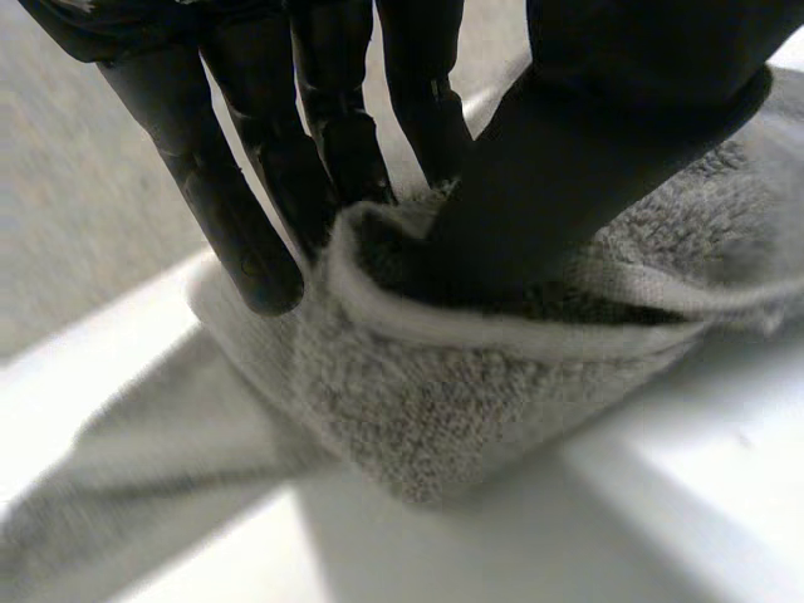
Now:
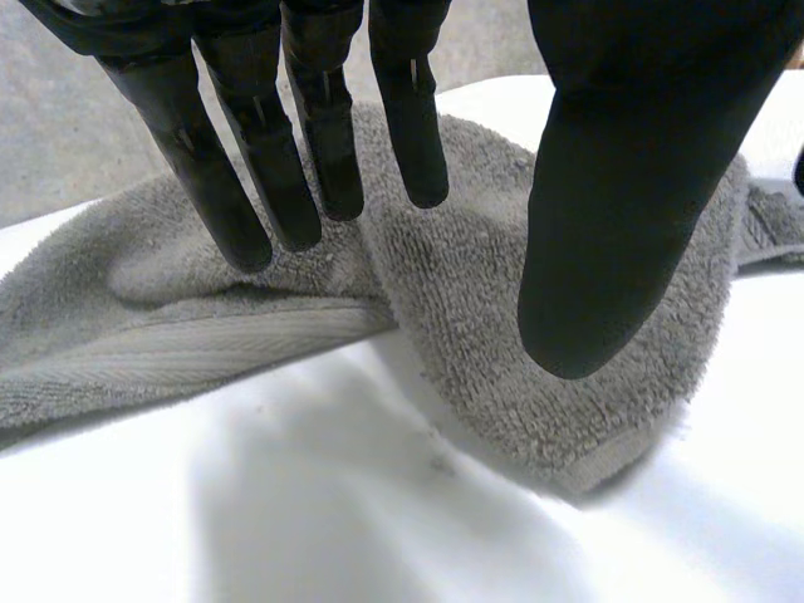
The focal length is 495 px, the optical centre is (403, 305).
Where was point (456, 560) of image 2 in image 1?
out of view
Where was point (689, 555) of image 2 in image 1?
out of view
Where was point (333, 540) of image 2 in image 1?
out of view
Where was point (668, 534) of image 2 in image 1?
out of view
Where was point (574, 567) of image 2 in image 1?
out of view
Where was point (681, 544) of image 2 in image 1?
out of view
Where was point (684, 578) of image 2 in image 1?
out of view
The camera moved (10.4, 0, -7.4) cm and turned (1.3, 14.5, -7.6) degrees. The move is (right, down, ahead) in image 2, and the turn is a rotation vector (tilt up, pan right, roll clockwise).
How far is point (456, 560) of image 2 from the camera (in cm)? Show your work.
In image 1: out of view, so can't triangulate
Depth ≈ 21.7 cm
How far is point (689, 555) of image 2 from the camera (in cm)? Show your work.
In image 1: out of view, so can't triangulate
Depth ≈ 20.6 cm
